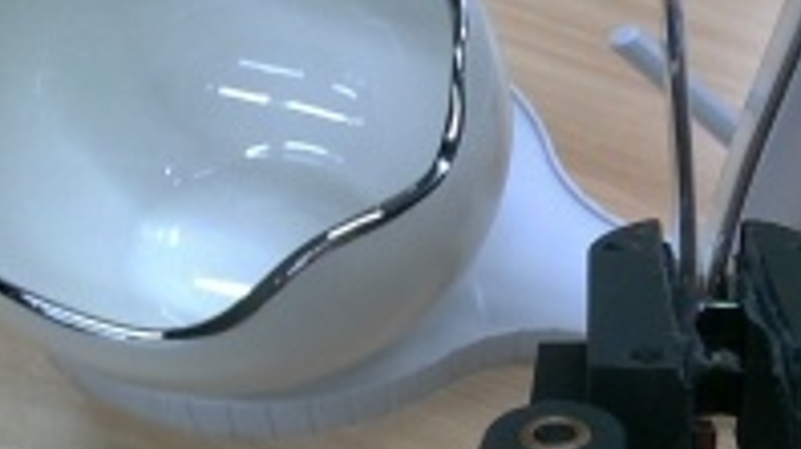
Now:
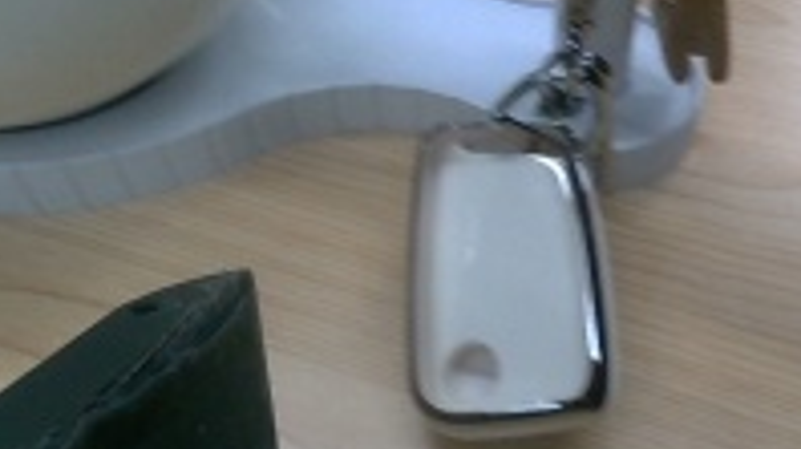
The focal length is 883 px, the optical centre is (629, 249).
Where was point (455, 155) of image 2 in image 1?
hidden
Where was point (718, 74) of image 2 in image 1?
out of view
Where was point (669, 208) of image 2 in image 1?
hidden
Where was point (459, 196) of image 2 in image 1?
out of view
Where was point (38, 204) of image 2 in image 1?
[275, 429]
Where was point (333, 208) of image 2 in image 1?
hidden
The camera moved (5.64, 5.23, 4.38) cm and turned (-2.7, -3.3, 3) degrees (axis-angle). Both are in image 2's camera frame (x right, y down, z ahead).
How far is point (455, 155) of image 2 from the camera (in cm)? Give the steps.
Same point in image 1: hidden, so can't triangulate
Depth by eye ≈ 18.6 cm
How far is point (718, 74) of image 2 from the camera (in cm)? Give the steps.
Same point in image 1: out of view, so can't triangulate
Depth by eye ≈ 19.9 cm
